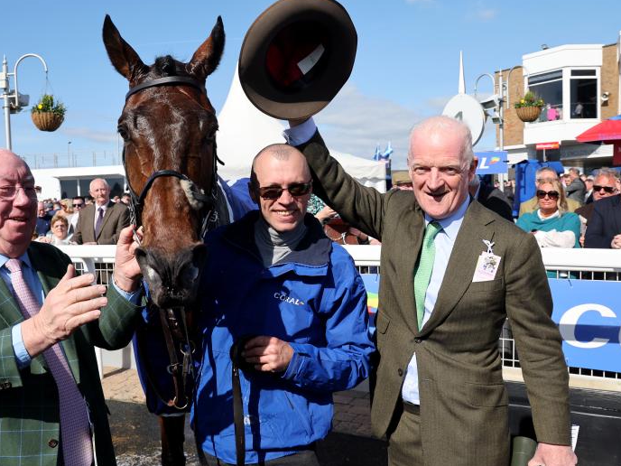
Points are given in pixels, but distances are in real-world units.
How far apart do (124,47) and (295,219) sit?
1334mm

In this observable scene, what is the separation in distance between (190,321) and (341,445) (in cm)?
257

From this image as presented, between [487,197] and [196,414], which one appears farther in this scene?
[487,197]

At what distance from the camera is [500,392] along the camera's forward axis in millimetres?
2125

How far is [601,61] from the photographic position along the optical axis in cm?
3148

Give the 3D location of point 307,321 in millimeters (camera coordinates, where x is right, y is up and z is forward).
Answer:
(-13, -336, 2136)

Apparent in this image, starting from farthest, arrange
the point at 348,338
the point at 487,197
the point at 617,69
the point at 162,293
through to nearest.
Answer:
the point at 617,69, the point at 487,197, the point at 348,338, the point at 162,293

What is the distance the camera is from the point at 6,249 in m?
1.95

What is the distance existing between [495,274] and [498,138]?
127 ft

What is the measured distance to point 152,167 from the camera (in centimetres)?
223

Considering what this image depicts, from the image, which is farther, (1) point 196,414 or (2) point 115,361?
(2) point 115,361

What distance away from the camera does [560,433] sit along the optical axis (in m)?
2.02

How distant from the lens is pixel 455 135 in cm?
209

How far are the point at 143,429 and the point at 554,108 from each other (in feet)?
104

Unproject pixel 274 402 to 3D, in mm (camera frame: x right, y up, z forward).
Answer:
(-131, -619, 2058)

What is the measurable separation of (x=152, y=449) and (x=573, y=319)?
3.53 m

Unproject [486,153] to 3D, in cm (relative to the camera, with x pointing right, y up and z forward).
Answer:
(492, 223, 1626)

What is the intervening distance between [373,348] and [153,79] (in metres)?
1.54

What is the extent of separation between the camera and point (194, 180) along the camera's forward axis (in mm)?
2311

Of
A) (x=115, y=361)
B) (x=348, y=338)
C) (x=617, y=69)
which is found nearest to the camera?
(x=348, y=338)

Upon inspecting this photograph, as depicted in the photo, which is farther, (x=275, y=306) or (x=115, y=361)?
(x=115, y=361)

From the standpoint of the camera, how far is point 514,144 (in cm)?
3434

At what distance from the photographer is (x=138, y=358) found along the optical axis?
260 centimetres
